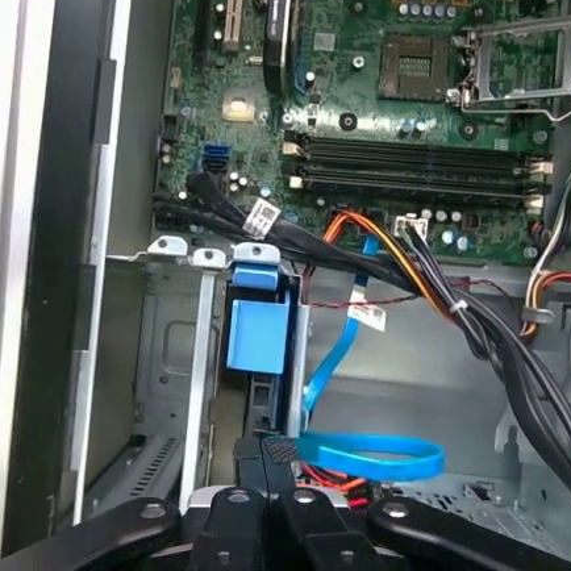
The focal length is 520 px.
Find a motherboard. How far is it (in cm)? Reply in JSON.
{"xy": [332, 90], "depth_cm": 33.5}
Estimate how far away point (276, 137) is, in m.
0.338
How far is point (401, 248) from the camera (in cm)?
27.8
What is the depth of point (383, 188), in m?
0.306
